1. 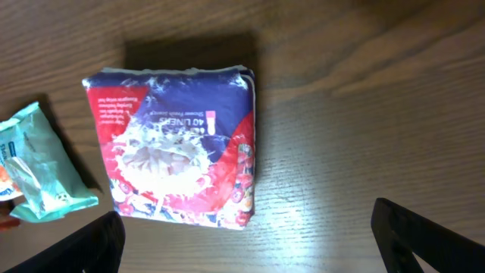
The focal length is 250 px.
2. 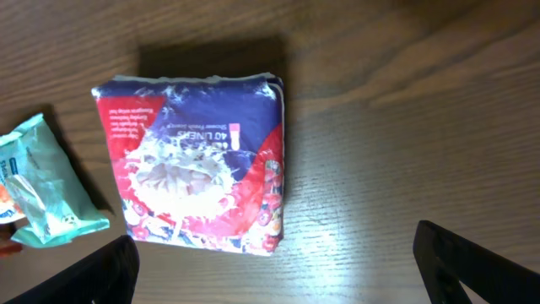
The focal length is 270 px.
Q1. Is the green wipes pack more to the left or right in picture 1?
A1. left

